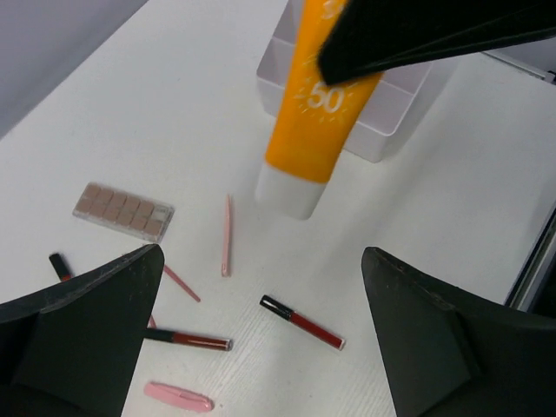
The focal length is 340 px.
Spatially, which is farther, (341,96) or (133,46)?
(133,46)

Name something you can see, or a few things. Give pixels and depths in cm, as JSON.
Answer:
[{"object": "tube", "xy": [310, 130], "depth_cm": 15.3}]

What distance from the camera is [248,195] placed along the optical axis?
1.456 feet

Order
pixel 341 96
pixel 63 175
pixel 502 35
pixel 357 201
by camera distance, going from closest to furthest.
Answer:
1. pixel 502 35
2. pixel 341 96
3. pixel 357 201
4. pixel 63 175

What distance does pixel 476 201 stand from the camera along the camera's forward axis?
41.6cm

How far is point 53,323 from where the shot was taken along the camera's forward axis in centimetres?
7.7

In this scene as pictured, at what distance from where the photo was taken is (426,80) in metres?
0.48

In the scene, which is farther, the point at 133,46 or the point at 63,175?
the point at 133,46

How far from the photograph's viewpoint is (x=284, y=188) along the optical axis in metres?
0.17

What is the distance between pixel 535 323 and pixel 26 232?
0.55 meters

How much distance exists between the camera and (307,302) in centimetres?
39.1

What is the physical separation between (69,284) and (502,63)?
594 millimetres

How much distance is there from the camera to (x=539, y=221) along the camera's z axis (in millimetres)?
402

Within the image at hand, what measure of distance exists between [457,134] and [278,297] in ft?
1.05

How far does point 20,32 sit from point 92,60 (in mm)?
95

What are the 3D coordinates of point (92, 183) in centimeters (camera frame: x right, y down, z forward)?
(-25.2, -4.2, 46.8)

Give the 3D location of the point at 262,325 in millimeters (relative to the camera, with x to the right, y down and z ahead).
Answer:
(-13, 127, 387)

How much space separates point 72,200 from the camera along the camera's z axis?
1.525 ft
